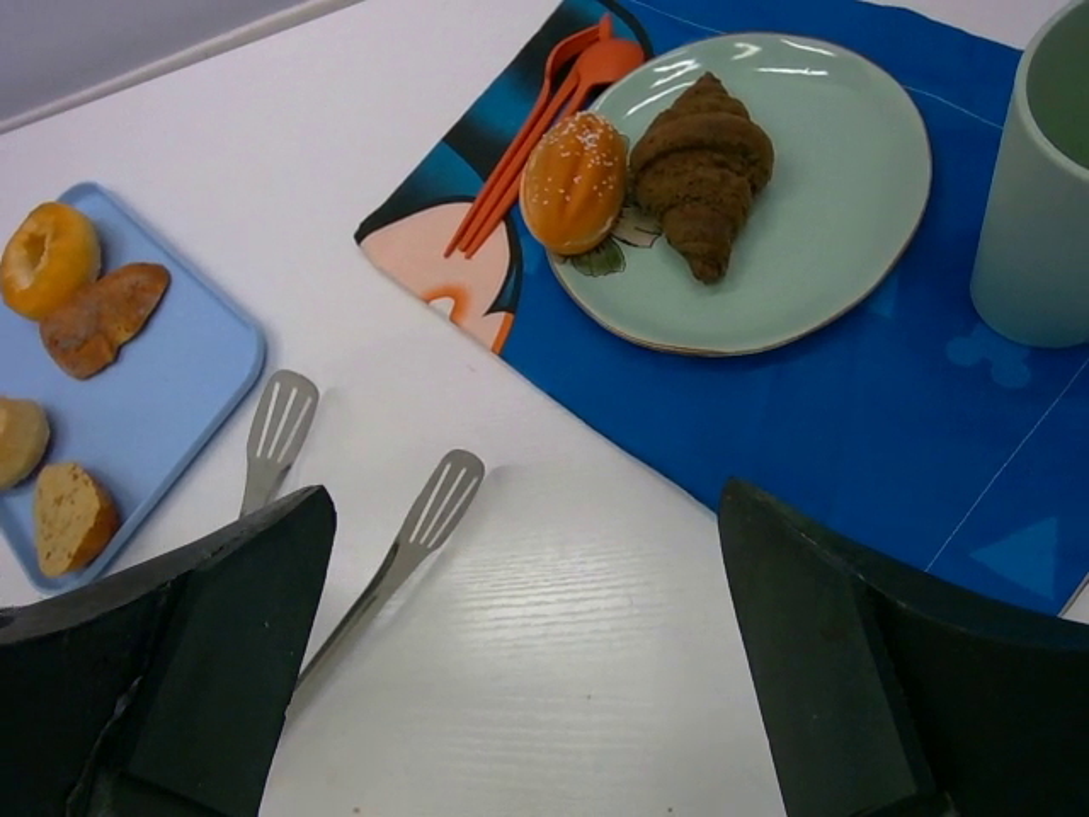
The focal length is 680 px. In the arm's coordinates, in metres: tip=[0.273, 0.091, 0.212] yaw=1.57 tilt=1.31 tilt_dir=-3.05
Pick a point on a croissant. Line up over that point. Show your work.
Croissant: pixel (698, 164)
Where the gripper would land: (674, 608)
Offset right in the picture ≈ 0.041 m
Offset up in the picture ≈ 0.200 m
Picture right, in the arm's axes = (cos(yaw), sin(yaw)) = (cos(1.57), sin(1.57)) = (0.001, 1.000)
Picture up, in the arm's axes = (-sin(yaw), cos(yaw)) = (-1.000, 0.001)
Move = offset right × picture right + offset up × picture up = 0.041 × (0.001, 1.000) + 0.200 × (-1.000, 0.001) = (-0.200, 0.041) m
Target = tip + move = (0.273, 0.091) + (-0.200, 0.041) = (0.073, 0.132) m
Length of the move = √((-0.200)² + 0.041²) = 0.204 m
Lined up to begin with (within 0.02 m)? 0.204 ≥ 0.02, so no
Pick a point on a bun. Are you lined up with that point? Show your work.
Bun: pixel (575, 177)
Where the gripper would land: (674, 608)
Offset right in the picture ≈ -0.019 m
Offset up in the picture ≈ 0.203 m
Picture right, in the arm's axes = (cos(yaw), sin(yaw)) = (cos(1.57), sin(1.57)) = (0.001, 1.000)
Picture up, in the arm's axes = (-sin(yaw), cos(yaw)) = (-1.000, 0.001)
Move = offset right × picture right + offset up × picture up = -0.019 × (0.001, 1.000) + 0.203 × (-1.000, 0.001) = (-0.203, -0.019) m
Target = tip + move = (0.273, 0.091) + (-0.203, -0.019) = (0.070, 0.072) m
Length of the move = √((-0.203)² + (-0.019)²) = 0.204 m
Lined up (within 0.02 m)? 0.204 ≥ 0.02, so no
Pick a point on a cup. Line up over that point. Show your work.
Cup: pixel (1037, 188)
Where the gripper would land: (674, 608)
Offset right in the picture ≈ 0.148 m
Offset up in the picture ≈ 0.110 m
Picture right, in the arm's axes = (cos(yaw), sin(yaw)) = (cos(1.57), sin(1.57)) = (0.001, 1.000)
Picture up, in the arm's axes = (-sin(yaw), cos(yaw)) = (-1.000, 0.001)
Move = offset right × picture right + offset up × picture up = 0.148 × (0.001, 1.000) + 0.110 × (-1.000, 0.001) = (-0.110, 0.148) m
Target = tip + move = (0.273, 0.091) + (-0.110, 0.148) = (0.163, 0.239) m
Length of the move = √((-0.110)² + 0.148²) = 0.184 m
Lined up to begin with (within 0.02 m)? 0.184 ≥ 0.02, so no
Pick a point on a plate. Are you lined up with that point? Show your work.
Plate: pixel (836, 188)
Where the gripper would land: (674, 608)
Offset right in the picture ≈ 0.104 m
Offset up in the picture ≈ 0.198 m
Picture right, in the arm's axes = (cos(yaw), sin(yaw)) = (cos(1.57), sin(1.57)) = (0.001, 1.000)
Picture up, in the arm's axes = (-sin(yaw), cos(yaw)) = (-1.000, 0.001)
Move = offset right × picture right + offset up × picture up = 0.104 × (0.001, 1.000) + 0.198 × (-1.000, 0.001) = (-0.198, 0.104) m
Target = tip + move = (0.273, 0.091) + (-0.198, 0.104) = (0.075, 0.195) m
Length of the move = √((-0.198)² + 0.104²) = 0.224 m
Lined up (within 0.02 m)? 0.224 ≥ 0.02, so no
